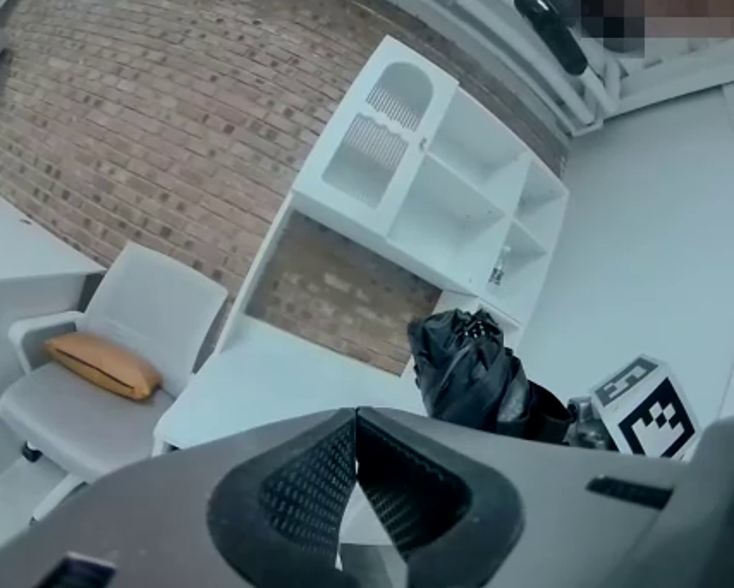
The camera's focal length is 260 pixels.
The spot at pixel (286,260) has a depth from the camera of 96.9 centimeters.
A string stretched from the spot at pixel (583,210) to the spot at pixel (382,200) would measure 129.4 centimeters.
The depth of the spot at pixel (449,157) exceeds that of the spot at pixel (184,330) by 23.7 centimeters.
